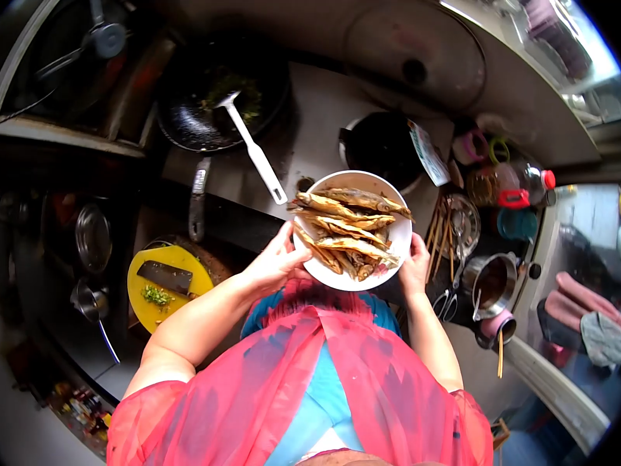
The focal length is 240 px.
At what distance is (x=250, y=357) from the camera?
0.232m

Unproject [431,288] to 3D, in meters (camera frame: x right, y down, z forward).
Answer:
(0.339, 0.151, 0.593)

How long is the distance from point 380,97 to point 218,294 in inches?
22.13

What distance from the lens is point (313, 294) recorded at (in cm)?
43.7

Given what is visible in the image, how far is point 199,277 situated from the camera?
636mm

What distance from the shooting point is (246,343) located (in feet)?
0.854

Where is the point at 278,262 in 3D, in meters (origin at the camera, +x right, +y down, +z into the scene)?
(-0.047, 0.043, 0.348)

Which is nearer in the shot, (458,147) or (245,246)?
(458,147)

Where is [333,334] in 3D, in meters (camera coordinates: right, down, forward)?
(0.028, 0.117, 0.260)

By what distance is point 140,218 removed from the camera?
26.10 inches

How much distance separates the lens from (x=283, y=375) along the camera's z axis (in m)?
0.205

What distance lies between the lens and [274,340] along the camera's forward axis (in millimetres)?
261

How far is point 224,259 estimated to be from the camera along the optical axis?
69.9 cm

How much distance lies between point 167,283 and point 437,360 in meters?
0.741

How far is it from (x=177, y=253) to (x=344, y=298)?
19.87 inches

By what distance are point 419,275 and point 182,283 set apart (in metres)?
0.627

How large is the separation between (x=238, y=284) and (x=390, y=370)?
23.6cm

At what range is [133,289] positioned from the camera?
2.118 ft

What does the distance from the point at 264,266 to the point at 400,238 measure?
8.34 inches
